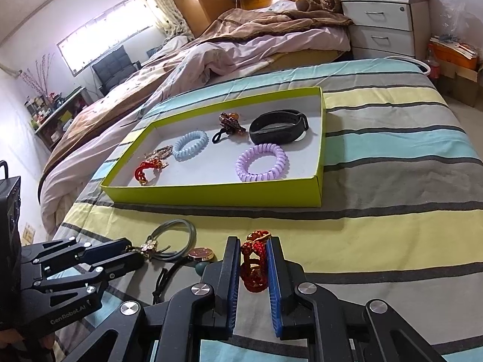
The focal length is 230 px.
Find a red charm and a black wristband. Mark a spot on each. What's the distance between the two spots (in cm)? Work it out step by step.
Red charm: pixel (253, 272), depth ~ 12.1 cm
Black wristband: pixel (289, 128), depth ~ 22.8 cm
Difference across the image ~ 11.3 cm
Depth difference = 22.8 - 12.1 = 10.7 cm
Total distance = sqrt(difference across the image**2 + depth difference**2) = sqrt(11.3**2 + 10.7**2) = 15.6 cm
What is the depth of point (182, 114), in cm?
33.4
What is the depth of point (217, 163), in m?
0.259
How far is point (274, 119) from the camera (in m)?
0.271
